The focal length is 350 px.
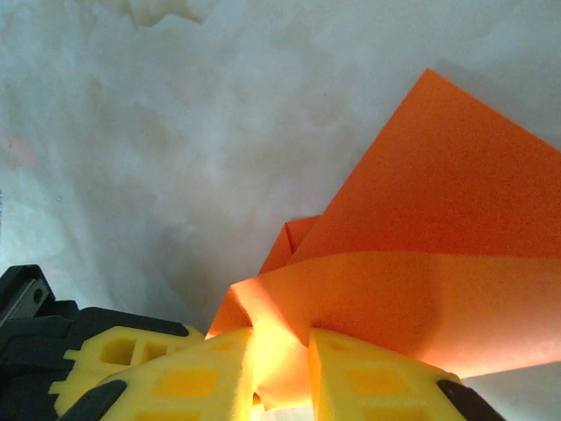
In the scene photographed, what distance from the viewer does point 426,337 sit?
0.074m

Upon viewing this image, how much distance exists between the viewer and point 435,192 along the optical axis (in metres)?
0.079

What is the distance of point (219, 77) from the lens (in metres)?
0.117

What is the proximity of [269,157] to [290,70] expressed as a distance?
0.089ft

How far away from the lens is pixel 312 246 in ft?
0.339

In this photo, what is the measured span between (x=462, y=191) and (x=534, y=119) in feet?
0.071

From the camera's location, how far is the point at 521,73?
0.243ft

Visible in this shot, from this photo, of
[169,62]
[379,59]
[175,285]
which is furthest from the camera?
[175,285]

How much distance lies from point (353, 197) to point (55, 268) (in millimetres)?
199

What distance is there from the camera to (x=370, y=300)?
0.245 ft

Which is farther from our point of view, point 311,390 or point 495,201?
point 311,390

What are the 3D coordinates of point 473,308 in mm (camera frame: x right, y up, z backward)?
(39, -20, -70)

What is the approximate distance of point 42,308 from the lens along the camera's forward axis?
0.144 metres

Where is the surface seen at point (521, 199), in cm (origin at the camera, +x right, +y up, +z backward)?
(4.9, 0.2, -7.0)

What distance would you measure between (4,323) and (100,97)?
98 millimetres

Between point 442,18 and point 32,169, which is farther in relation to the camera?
point 32,169

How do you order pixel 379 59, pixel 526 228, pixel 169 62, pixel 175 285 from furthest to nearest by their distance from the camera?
pixel 175 285, pixel 169 62, pixel 379 59, pixel 526 228

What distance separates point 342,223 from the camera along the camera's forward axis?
0.318 feet

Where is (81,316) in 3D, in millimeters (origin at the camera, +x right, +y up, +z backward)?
(-71, -38, -121)

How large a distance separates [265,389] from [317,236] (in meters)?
0.053

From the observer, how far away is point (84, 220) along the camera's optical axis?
181mm

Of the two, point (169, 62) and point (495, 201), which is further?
point (169, 62)

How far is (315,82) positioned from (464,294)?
0.067 meters
